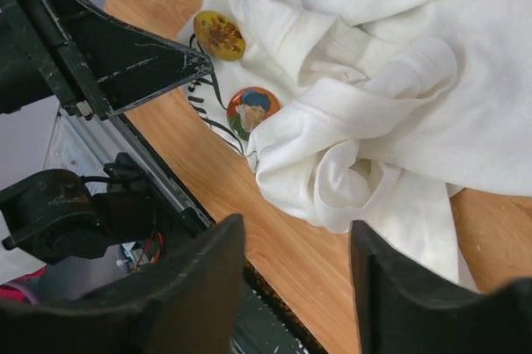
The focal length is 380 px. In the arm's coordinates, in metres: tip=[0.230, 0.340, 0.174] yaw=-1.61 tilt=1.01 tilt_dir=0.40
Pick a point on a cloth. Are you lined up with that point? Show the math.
Cloth: pixel (486, 79)
Spot straight below the gripper: (414, 203)
Gap right in the picture ≈ 0.047 m
Gap up in the picture ≈ 0.077 m
Picture right, in the arm's axes = (cos(yaw), sin(yaw)) = (cos(-1.61), sin(-1.61)) = (-0.039, -0.999)
Picture up, in the arm's axes = (-sin(yaw), cos(yaw)) = (0.999, -0.039)
Move = gap right * picture right + gap up * picture up = 0.047 * (-0.039, -0.999) + 0.077 * (0.999, -0.039) = (0.075, -0.050) m
Target = tip + move = (0.230, 0.340) + (0.075, -0.050) = (0.305, 0.290) m
Distance to move = sqrt(0.075^2 + (-0.050)^2) = 0.090 m
Lined up (within 0.02 m)? 0.090 >= 0.02, so no
